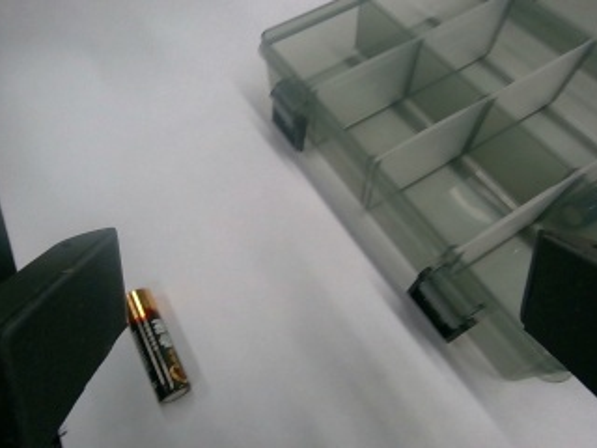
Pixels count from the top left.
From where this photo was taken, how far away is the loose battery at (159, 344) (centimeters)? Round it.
17

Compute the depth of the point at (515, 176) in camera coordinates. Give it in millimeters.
192

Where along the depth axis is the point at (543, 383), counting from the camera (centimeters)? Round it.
17

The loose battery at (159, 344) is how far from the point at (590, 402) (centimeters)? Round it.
17

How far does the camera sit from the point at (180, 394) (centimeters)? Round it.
17

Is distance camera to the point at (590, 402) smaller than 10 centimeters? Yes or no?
no

